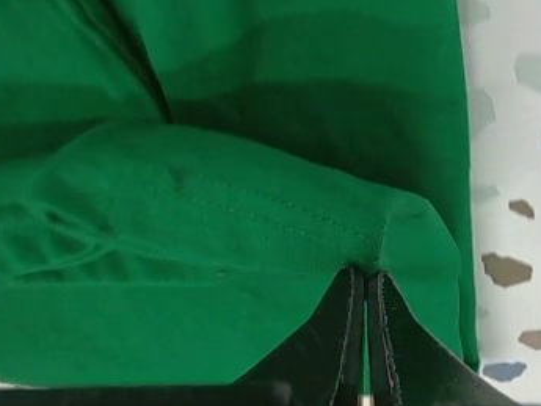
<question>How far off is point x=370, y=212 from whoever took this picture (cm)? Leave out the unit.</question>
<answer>13.6</answer>
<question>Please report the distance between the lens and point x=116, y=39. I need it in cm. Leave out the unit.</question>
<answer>19.9</answer>
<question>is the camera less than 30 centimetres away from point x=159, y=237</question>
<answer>Yes</answer>
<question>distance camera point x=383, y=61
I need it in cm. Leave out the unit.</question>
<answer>17.3</answer>
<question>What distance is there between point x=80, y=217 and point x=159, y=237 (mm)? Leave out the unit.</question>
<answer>21</answer>
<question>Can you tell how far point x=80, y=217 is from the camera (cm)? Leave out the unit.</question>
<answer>16.7</answer>
